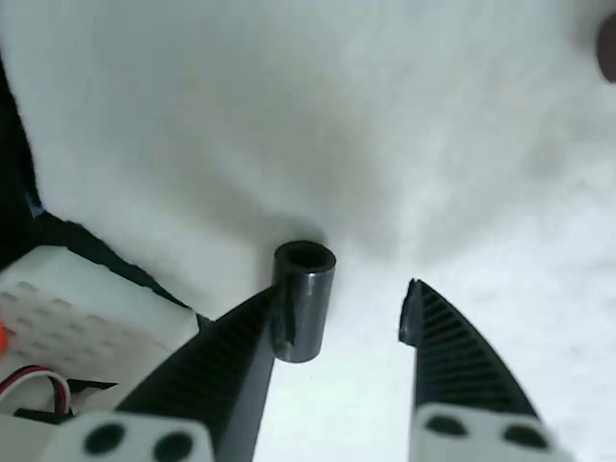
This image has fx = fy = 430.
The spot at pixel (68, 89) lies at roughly 11.5cm from the camera.
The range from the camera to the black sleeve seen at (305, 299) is 12.1cm.
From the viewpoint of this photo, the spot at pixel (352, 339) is 15.0cm away.
